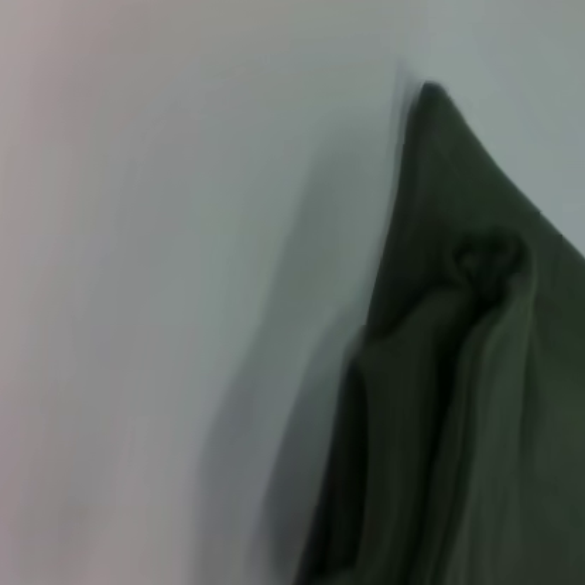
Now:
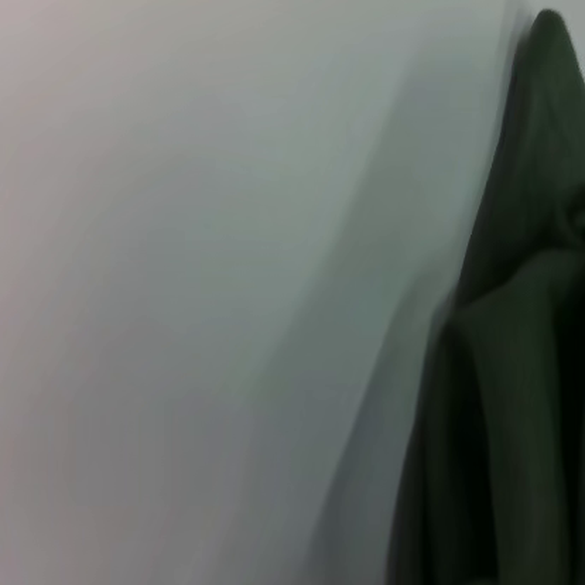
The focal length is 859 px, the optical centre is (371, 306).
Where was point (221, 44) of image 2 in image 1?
[147, 184]
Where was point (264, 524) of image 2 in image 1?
[213, 541]
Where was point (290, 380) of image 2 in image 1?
[225, 430]
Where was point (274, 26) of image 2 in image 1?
[190, 157]
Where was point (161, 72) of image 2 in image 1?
[102, 220]
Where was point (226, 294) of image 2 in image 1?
[168, 376]
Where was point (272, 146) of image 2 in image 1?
[195, 253]
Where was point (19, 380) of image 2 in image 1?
[18, 470]
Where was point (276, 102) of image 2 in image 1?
[196, 217]
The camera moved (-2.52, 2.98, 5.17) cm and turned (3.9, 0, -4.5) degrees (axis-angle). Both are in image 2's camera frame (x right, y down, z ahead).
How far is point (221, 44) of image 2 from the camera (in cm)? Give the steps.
Match in image 1: (147, 184)
Lens distortion: small
Without the rotation = (147, 184) rotated by (-3.9, 0, 4.5) degrees = (157, 226)
Shift in y = 226 - 44 = 182 px
Pixels from centre = 226 - 306 = -80 px
Depth = (focal length × move down - pixels from centre × move ahead) / shift = (859 × 2.98 - (-80) × 5.17) / 182 = (2559.82 - (-413.6)) / 182 = 2973.42 / 182 = 16.3 cm
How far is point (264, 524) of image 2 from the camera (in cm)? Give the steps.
Match in image 1: (213, 541)
Lens distortion: small
Without the rotation = (213, 541) rotated by (-3.9, 0, 4.5) degrees = (189, 592)
Shift in x = 189 - 264 = -75 px
Pixels from centre = 189 - 371 = -182 px
Depth = (focal length × move right - pixels from centre × move ahead) / shift = (859 × (-2.52) - (-182) × 5.17) / (-75) = (-2164.68 - (-940.94)) / (-75) = -1223.74 / (-75) = 16.3 cm
